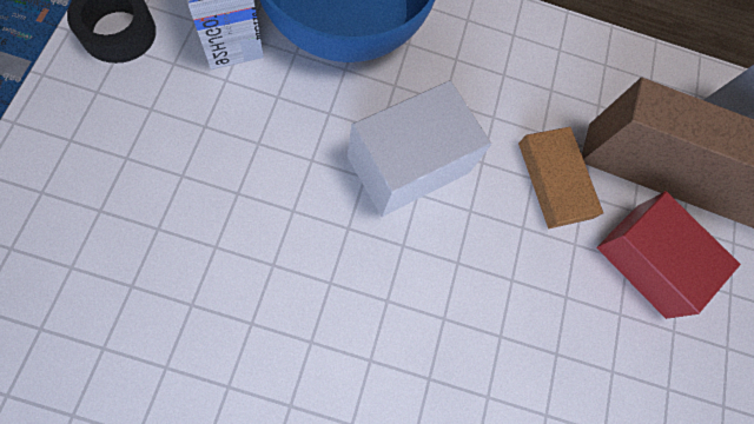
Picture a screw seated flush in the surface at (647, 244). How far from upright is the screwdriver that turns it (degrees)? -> 0
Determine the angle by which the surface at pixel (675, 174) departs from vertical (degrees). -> 0
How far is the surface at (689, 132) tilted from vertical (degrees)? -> 90
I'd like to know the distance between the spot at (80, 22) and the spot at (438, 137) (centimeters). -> 23.7
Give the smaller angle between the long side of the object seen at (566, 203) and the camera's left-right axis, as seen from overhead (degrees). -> 76
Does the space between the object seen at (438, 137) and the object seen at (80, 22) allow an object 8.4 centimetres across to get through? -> Yes
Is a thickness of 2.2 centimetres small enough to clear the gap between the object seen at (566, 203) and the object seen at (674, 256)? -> No
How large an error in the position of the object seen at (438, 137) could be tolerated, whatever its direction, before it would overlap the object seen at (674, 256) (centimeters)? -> 9.6
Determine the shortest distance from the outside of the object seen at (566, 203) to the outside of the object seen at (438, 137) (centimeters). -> 4.1
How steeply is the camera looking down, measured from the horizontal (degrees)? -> 71
